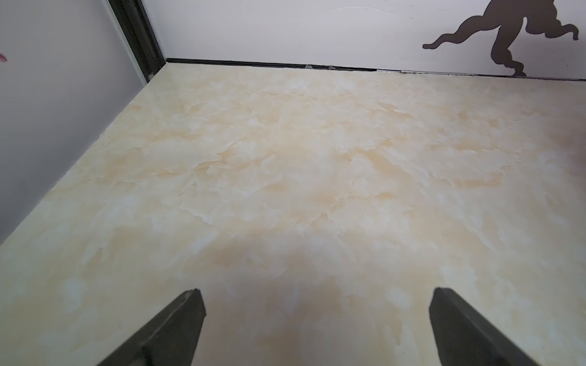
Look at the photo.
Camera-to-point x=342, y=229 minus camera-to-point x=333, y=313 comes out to 1.4 in.
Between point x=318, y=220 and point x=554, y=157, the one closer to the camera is point x=318, y=220.
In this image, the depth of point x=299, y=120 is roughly 11.5 in.
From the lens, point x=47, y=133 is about 11.9 in away.
